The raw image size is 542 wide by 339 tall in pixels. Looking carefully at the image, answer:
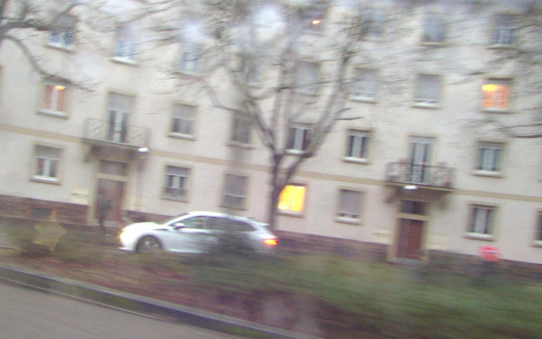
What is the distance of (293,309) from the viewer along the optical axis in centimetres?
576

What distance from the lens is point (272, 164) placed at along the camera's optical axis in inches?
984

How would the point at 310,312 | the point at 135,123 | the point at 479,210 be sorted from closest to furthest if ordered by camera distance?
the point at 310,312 < the point at 135,123 < the point at 479,210

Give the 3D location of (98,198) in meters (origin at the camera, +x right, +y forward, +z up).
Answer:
(-8.45, 22.84, -1.35)

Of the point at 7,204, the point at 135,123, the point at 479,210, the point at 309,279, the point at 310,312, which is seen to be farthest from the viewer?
the point at 479,210

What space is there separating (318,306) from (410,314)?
1.05 metres

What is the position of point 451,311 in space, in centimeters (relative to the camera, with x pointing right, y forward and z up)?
(204, 551, -155)

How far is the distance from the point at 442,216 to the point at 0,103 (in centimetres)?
2159

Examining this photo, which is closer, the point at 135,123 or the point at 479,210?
the point at 135,123

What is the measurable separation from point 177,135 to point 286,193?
251 inches

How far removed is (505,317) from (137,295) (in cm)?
489

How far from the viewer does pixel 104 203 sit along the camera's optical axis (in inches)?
748

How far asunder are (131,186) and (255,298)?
1819cm

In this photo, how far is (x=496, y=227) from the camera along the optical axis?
2430cm

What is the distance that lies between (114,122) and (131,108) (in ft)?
15.4

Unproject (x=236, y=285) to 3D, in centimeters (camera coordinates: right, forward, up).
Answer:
(-45, 606, -144)

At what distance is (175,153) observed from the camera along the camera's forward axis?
2396cm

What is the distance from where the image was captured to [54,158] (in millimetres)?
22068

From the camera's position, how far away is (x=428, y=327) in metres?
5.59

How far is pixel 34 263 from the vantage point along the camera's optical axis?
880cm

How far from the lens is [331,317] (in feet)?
17.7

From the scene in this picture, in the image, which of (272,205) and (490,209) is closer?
(272,205)

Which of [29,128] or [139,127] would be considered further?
[139,127]
